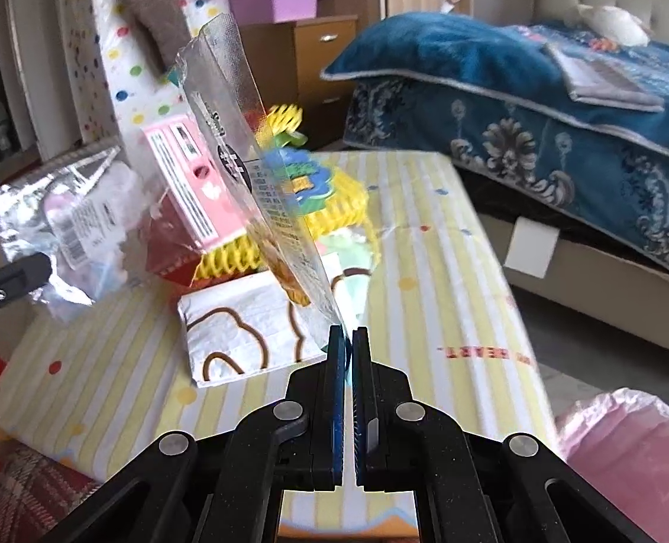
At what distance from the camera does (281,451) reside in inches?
2.78

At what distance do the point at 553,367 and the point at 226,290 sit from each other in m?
0.713

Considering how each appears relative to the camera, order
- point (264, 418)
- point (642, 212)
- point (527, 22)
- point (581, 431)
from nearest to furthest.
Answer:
point (264, 418) → point (581, 431) → point (642, 212) → point (527, 22)

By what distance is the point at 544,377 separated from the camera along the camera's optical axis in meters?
0.654

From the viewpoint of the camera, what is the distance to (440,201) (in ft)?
1.302

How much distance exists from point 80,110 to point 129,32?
0.756m

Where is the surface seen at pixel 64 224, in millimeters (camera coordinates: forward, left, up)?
(157, 146, 23)

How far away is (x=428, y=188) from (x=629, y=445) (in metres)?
0.455

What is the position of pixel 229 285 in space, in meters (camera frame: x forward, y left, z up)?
(0.258, 0.076, -0.011)

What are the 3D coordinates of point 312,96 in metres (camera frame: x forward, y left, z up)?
(1.409, 0.097, 0.735)

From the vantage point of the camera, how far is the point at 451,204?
0.399 meters

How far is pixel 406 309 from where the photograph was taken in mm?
276

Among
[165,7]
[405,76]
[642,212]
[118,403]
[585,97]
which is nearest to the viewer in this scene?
[118,403]

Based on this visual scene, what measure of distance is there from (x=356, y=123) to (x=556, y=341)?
0.654m

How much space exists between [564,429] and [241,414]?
0.338m

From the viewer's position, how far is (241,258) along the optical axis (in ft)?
0.851

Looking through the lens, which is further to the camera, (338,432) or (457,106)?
(457,106)

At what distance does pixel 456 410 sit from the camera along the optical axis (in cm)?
20.7

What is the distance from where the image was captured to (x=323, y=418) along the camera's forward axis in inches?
3.16

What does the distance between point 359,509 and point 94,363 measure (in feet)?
0.749

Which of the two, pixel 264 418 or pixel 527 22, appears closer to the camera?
pixel 264 418

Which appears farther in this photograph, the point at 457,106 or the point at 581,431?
the point at 457,106

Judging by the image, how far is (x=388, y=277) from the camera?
304 mm
